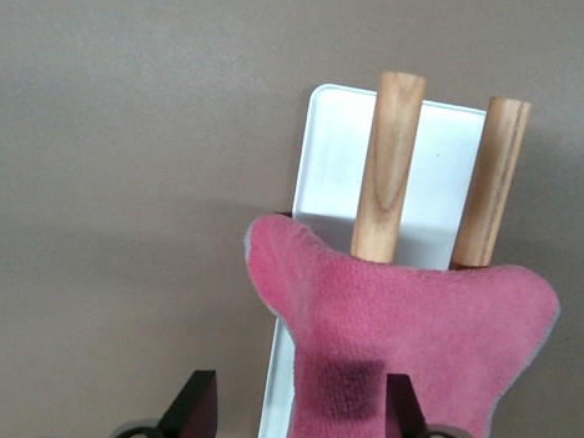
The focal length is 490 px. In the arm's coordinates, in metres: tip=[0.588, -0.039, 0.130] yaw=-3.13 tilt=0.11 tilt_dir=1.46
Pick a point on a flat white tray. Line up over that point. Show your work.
Flat white tray: pixel (335, 139)
Spot straight below the gripper: (301, 404)
Offset right in the image ~ 0.013 m
Offset up in the image ~ 0.090 m
Image right, in the arm's axes = (cos(yaw), sin(yaw)) = (cos(-3.13), sin(-3.13)) = (-1.000, -0.012)
Image up, in the arm's axes = (-sin(yaw), cos(yaw)) = (0.012, -1.000)
Move = offset right * image right + offset up * image up = 0.013 * (-1.000, -0.012) + 0.090 * (0.012, -1.000) = (-0.012, -0.090) m
Goal = tip + move = (0.588, -0.039) + (-0.012, -0.090) = (0.576, -0.129) m
Distance to move = sqrt((-0.012)**2 + (-0.090)**2) = 0.091 m
Lined up before the move (within 0.02 m)? 0.091 >= 0.02, so no
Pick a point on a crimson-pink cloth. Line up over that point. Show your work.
Crimson-pink cloth: pixel (402, 325)
Spot straight below the gripper: (301, 404)
Offset right in the image ~ 0.035 m
Offset up in the image ~ 0.028 m
Image right, in the arm's axes = (cos(yaw), sin(yaw)) = (cos(-3.13), sin(-3.13)) = (-1.000, -0.012)
Image up, in the arm's axes = (-sin(yaw), cos(yaw)) = (0.012, -1.000)
Move = offset right * image right + offset up * image up = 0.035 * (-1.000, -0.012) + 0.028 * (0.012, -1.000) = (-0.035, -0.028) m
Goal = tip + move = (0.588, -0.039) + (-0.035, -0.028) = (0.553, -0.067) m
Distance to move = sqrt((-0.035)**2 + (-0.028)**2) = 0.045 m
Lined up before the move (within 0.02 m)? 0.045 >= 0.02, so no
